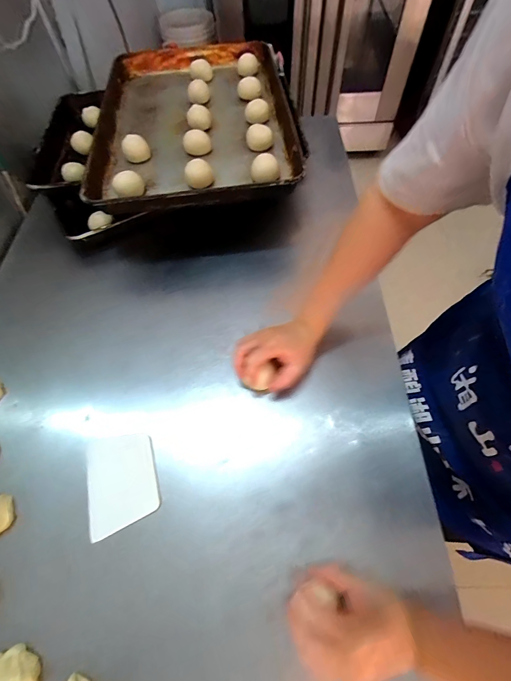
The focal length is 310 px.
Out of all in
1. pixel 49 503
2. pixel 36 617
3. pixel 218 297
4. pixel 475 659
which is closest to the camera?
pixel 475 659

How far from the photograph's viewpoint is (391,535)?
0.406 m

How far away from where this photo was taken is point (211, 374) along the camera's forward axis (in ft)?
1.753

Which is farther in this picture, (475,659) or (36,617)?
(36,617)

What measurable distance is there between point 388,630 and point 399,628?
0.012 m

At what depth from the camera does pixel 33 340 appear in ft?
1.968

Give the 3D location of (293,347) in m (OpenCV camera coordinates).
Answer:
(0.057, 0.010, 0.467)

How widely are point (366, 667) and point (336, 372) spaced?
35.8 cm

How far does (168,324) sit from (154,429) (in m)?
0.202

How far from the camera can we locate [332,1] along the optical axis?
145.9 centimetres

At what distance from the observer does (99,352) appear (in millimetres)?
589

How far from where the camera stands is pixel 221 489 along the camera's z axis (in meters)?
0.442

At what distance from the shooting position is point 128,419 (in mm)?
520

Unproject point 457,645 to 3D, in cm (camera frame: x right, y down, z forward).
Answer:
(18.9, 28.6, 29.5)

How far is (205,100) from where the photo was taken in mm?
776

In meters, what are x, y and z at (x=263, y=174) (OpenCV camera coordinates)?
(0.015, -0.318, 0.603)

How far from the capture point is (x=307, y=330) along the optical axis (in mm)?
474

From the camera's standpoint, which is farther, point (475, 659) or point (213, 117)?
point (213, 117)

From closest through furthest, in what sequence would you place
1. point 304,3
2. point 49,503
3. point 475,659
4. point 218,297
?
point 475,659
point 49,503
point 218,297
point 304,3

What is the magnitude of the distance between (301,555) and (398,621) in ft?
0.388

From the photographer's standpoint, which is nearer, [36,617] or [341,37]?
[36,617]

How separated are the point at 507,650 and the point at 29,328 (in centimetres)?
79.3

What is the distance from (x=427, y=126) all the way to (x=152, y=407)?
510mm
